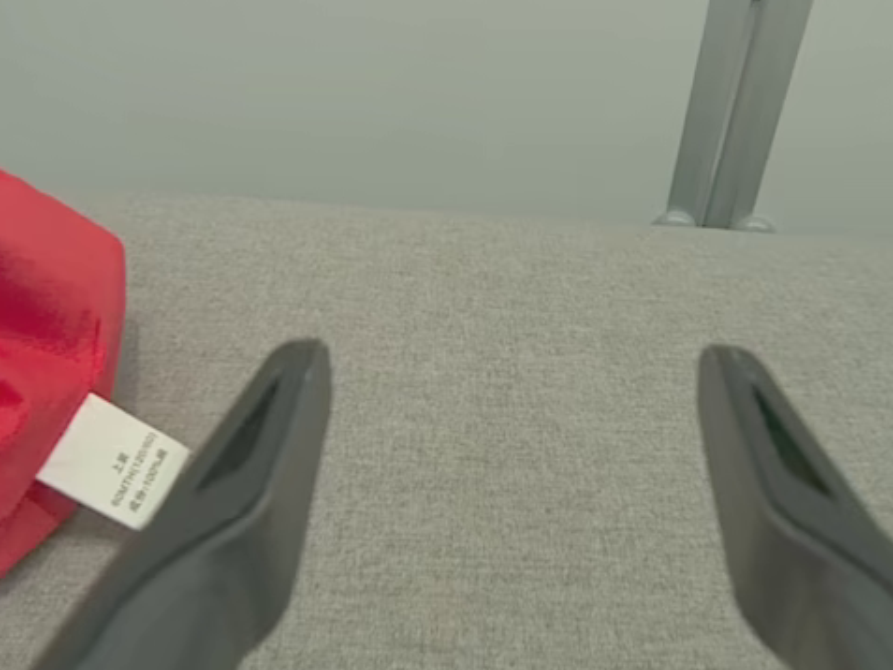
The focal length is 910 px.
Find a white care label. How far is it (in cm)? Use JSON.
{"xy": [115, 463], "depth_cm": 24.2}
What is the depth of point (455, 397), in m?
0.307
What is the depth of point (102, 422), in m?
0.242
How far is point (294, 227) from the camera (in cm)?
41.7
